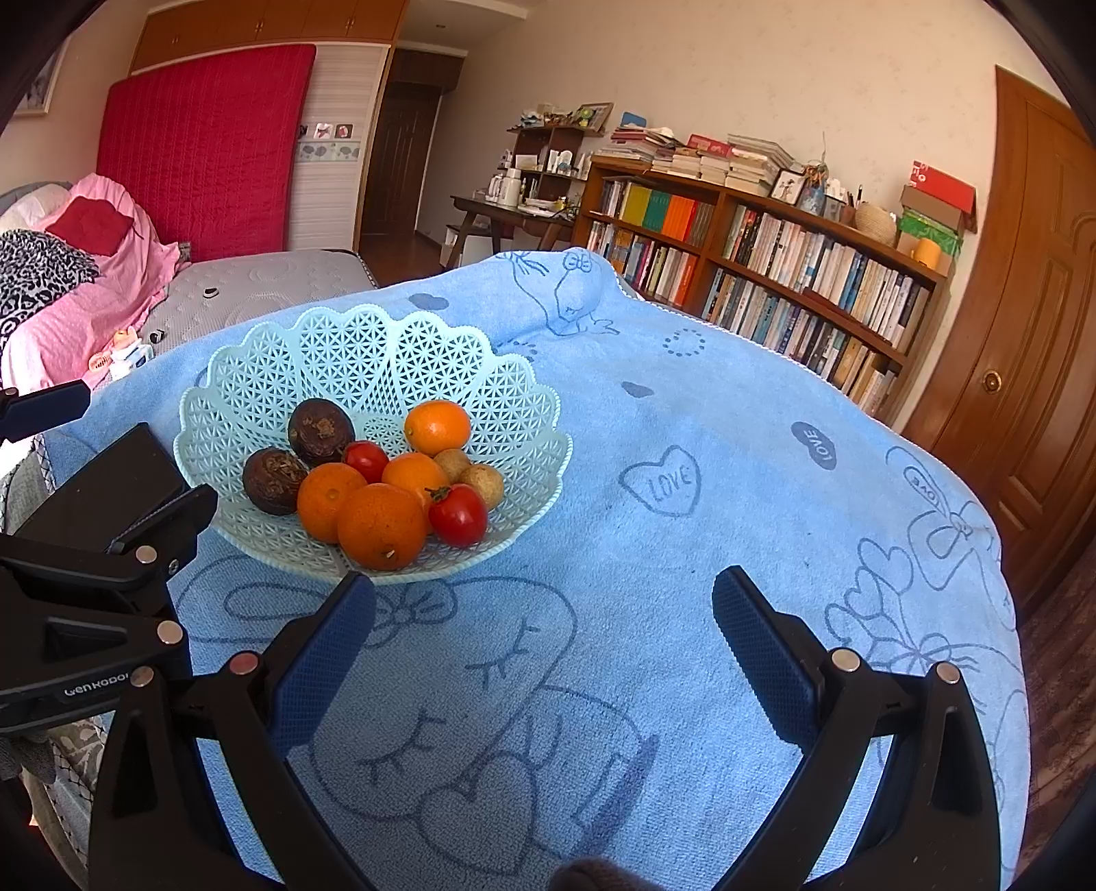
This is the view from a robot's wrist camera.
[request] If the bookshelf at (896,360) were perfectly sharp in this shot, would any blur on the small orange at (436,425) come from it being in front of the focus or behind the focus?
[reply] in front of the focus
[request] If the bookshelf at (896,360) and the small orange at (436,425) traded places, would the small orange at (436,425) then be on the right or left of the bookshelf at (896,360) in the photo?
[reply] right
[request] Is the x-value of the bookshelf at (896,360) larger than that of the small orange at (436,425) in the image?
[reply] yes
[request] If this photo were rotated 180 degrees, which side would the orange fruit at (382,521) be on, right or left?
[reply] right
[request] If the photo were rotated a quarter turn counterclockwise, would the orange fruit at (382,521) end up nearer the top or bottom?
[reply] bottom
